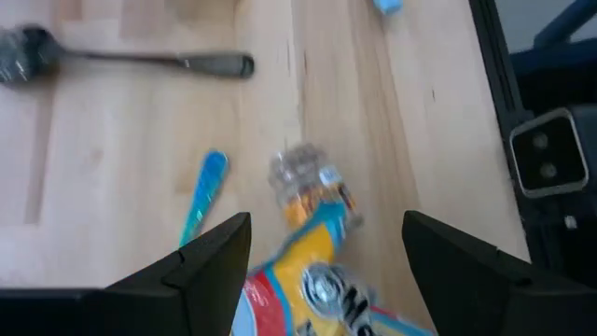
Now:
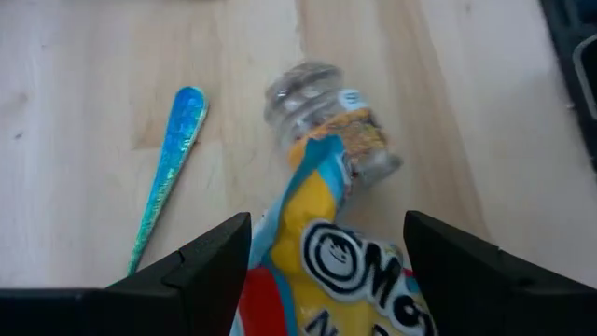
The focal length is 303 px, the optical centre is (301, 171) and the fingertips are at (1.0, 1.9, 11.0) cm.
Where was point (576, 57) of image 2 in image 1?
[511, 140]
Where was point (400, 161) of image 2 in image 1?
[362, 221]
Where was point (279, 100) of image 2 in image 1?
[280, 173]
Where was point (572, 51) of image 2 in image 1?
[510, 134]
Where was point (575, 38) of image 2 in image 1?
[515, 123]
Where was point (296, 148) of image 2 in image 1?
[291, 207]
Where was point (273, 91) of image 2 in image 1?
[276, 165]
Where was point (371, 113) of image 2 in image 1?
[342, 185]
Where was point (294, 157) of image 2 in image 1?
[287, 215]
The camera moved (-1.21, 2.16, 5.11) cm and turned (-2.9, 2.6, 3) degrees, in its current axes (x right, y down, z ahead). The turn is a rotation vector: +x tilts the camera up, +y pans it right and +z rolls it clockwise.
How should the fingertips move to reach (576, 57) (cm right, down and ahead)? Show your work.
In image 1: (511, 140)
Lens distortion: small
Corrected for the turn = (511, 140) rotated by (2.9, -2.6, -3) degrees = (490, 115)
Parallax in x = 490 - 576 = -86 px
Pixels from centre = 490 - 301 = 189 px
Depth = (focal length * move right - pixels from centre * move ahead) / parallax = (303 * (-1.21) - 189 * 5.11) / (-86) = (-366.63 - 965.79) / (-86) = -1332.42 / (-86) = 15.5 cm
Right of the camera ~ 14.3 cm
Down from the camera ~ -5.9 cm
From the fingertips = (right, down, depth) - fingertips = (14.3, -5.9, 15.5) - (1.0, 1.9, 11.0) = (13.3, -7.8, 4.5) cm
Would the fingertips close on that exact spot? no
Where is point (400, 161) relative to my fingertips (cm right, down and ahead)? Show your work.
In image 1: (362, 221)
Lens distortion: small
Corrected for the turn = (362, 221) rotated by (2.9, -2.6, -3) degrees = (350, 202)
Parallax in x = 350 - 400 = -50 px
Pixels from centre = 350 - 301 = 49 px
Depth = (focal length * move right - pixels from centre * move ahead) / parallax = (303 * (-1.21) - 49 * 5.11) / (-50) = (-366.63 - 250.39) / (-50) = -617.02 / (-50) = 12.3 cm
Right of the camera = (x - centre x) * depth / focal length = (400 - 301) * 12.3 / 303 = 4.0 cm
Down from the camera = (y - centre y) * depth / focal length = (161 - 171) * 12.3 / 303 = -0.4 cm
From the fingertips = (right, down, depth) - fingertips = (4.0, -0.4, 12.3) - (1.0, 1.9, 11.0) = (3.0, -2.3, 1.3) cm
Would the fingertips close on that exact spot? no
